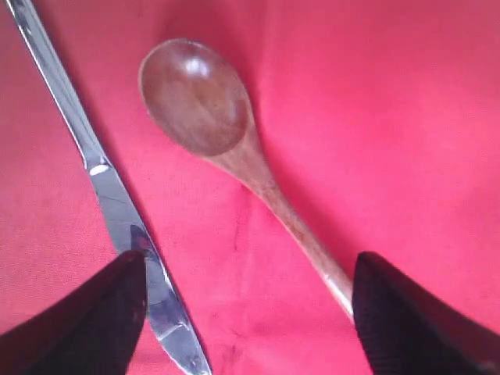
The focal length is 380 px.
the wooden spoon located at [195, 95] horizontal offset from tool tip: Left: 2.1cm
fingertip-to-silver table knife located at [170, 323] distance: 6.3cm
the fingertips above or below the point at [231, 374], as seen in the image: Above
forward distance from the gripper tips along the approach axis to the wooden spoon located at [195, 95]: 6.5cm
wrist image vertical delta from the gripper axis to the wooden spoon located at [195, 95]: Up: 4.5cm
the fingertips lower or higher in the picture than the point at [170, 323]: Higher
